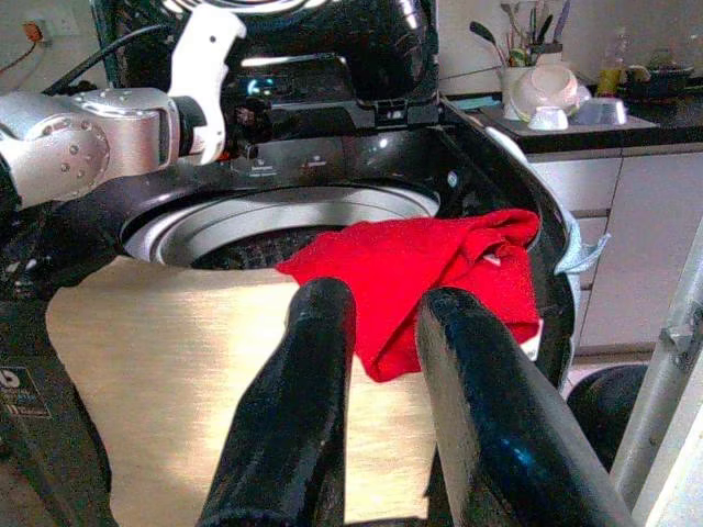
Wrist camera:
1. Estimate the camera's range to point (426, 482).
roughly 0.427 meters
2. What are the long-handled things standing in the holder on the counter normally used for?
Cooking and stirring food.
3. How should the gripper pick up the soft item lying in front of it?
Pinch a raised fold firmly between the fingers and lift slowly so it doesn't snag on the edge.
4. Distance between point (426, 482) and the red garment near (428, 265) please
roughly 0.233 meters
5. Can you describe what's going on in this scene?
A gripper with two dark fingers reaches toward a red cloth draped at the opening of a top-loading washing machine, with a pale wooden board in front. A silver and white robot arm is on the left. Behind on the right is a kitchen counter with bowls and utensils above white cabinets.
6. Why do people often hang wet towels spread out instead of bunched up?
Spreading them out exposes more of the fabric to the air, so they dry faster and are less likely to smell musty.
